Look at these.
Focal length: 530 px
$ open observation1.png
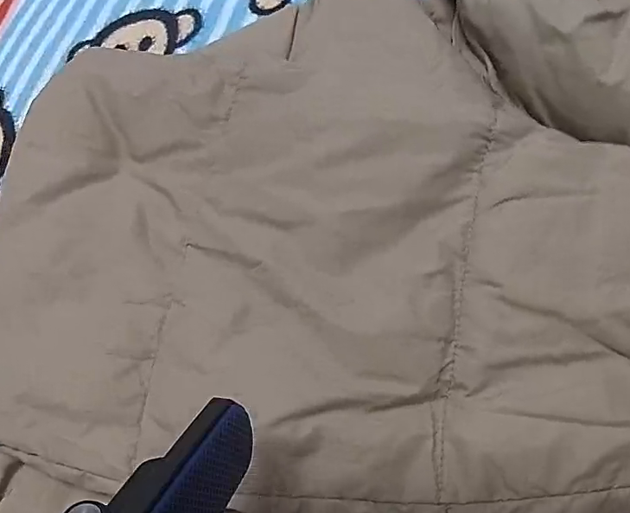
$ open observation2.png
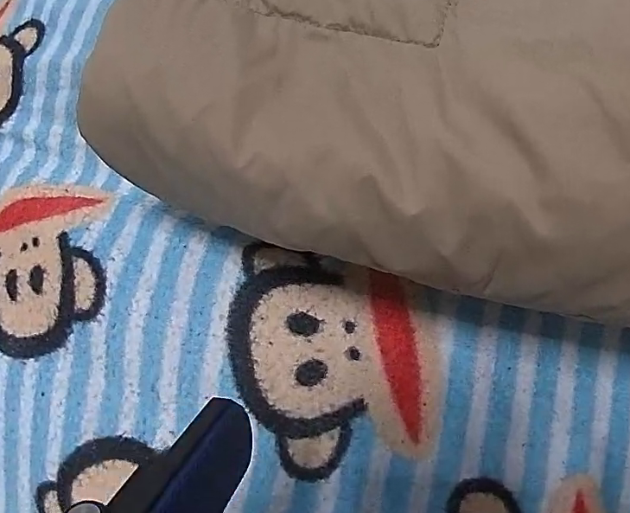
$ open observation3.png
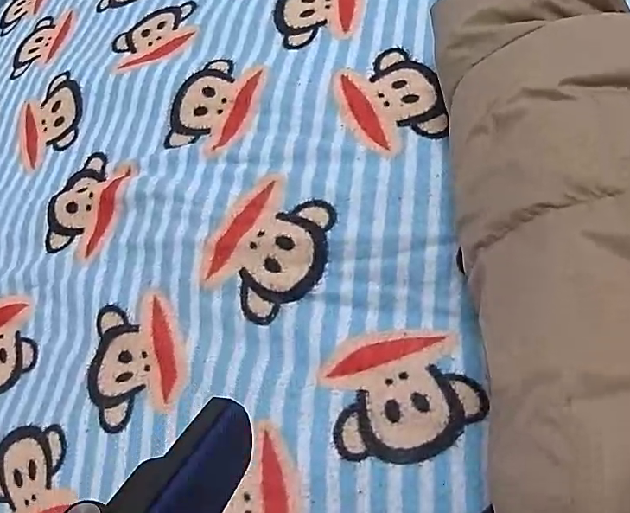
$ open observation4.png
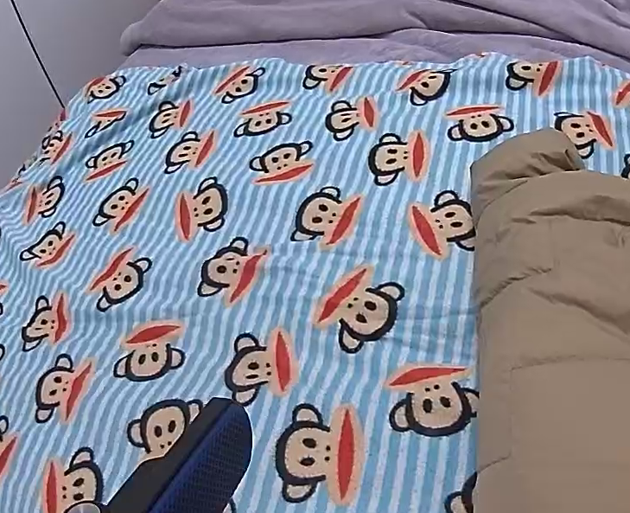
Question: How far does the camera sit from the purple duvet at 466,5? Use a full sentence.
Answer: The camera is separated from the purple duvet at 466,5 by 27.7 in.

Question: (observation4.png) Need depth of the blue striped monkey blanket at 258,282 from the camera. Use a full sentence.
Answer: The z-distance from the camera to the blue striped monkey blanket at 258,282 is 20.5 in.

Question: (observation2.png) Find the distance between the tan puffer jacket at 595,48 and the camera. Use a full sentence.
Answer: The camera sees the tan puffer jacket at 595,48 at a depth of 4.2 in.

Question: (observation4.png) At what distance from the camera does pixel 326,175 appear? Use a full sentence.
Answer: Pixel 326,175 is at a depth of 22.2 in.

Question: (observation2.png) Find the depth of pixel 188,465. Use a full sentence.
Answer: The camera is separated from pixel 188,465 by 3.4 in.

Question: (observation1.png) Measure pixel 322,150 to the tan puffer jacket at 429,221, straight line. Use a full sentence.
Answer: The straight-line distance between pixel 322,150 and the tan puffer jacket at 429,221 is 1.8 in.

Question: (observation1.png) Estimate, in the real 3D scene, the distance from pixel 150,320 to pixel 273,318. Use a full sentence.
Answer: The direct distance between pixel 150,320 and pixel 273,318 works out to 1.7 in.

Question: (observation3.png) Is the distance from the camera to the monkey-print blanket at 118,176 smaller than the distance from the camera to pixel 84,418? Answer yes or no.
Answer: No.

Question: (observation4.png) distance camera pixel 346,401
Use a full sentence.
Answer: The depth of pixel 346,401 is 16.6 in.

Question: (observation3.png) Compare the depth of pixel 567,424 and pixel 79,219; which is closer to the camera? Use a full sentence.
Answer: In the depth comparison of pixel 567,424 and pixel 79,219, the closer one is pixel 567,424.

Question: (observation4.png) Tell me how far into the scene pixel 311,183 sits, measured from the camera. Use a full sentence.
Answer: The estimated depth of pixel 311,183 from the camera is 22.1 in.

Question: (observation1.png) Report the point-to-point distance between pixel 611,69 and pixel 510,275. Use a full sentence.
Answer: Pixel 611,69 and pixel 510,275 are 4.0 in apart.

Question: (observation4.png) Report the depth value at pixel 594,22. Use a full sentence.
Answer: Relative to the camera, pixel 594,22 sits at a depth of 24.5 in.

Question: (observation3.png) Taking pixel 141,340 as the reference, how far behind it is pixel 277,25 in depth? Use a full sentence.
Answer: Subtracting the depth of pixel 141,340 from that of pixel 277,25 gives 2.9 in.

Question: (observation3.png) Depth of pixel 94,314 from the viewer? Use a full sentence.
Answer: Pixel 94,314 sits 12.5 in from the camera.

